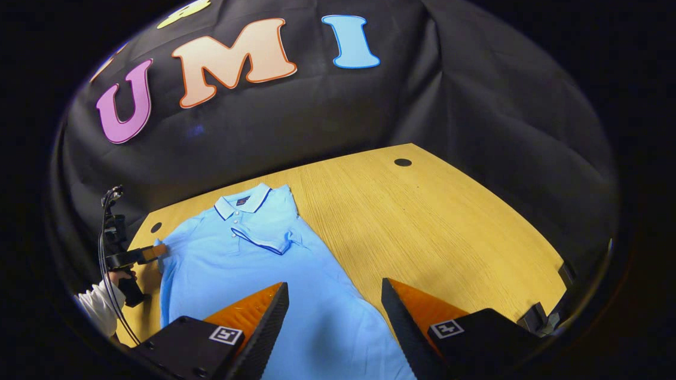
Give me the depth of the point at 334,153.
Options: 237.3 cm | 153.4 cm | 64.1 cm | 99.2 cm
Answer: 64.1 cm
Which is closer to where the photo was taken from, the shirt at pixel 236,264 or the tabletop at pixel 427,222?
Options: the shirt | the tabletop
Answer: the shirt
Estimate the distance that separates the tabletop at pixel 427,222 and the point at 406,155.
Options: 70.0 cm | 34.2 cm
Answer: 34.2 cm
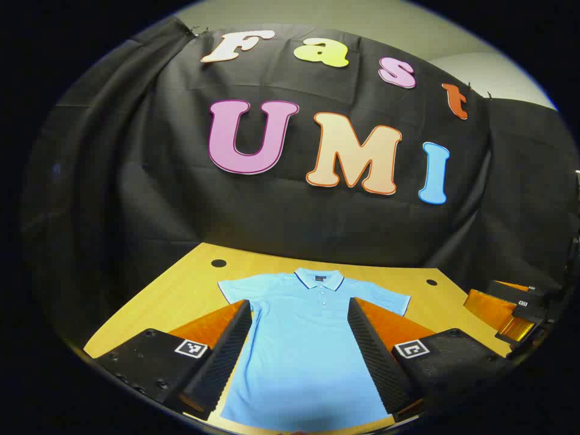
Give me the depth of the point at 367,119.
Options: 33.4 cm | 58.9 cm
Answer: 58.9 cm
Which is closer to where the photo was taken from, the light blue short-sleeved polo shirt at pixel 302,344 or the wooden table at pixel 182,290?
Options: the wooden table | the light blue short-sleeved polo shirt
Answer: the light blue short-sleeved polo shirt
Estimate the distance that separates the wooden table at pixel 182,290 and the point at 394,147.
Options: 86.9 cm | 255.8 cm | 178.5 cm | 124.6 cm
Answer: 86.9 cm
